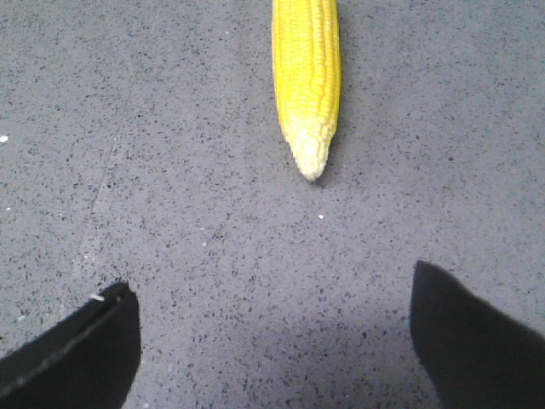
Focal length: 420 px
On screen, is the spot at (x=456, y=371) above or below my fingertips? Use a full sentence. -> The spot at (x=456, y=371) appears below the fingertips in the frame.
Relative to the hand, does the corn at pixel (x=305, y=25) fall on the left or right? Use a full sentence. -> Relative to the end effector, the corn at pixel (x=305, y=25) falls on the right.
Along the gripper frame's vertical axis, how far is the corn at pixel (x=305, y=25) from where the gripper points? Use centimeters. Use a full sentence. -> In the tool frame, the vertical correction needed to align with the corn at pixel (x=305, y=25) is 7.8 cm up.
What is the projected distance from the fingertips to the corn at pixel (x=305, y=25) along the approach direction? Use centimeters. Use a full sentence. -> The approach depth from the fingertips to the corn at pixel (x=305, y=25) is about 21.8 cm.
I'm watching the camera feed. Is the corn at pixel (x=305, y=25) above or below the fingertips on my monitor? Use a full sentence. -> The corn at pixel (x=305, y=25) appears above the fingertips in the image.
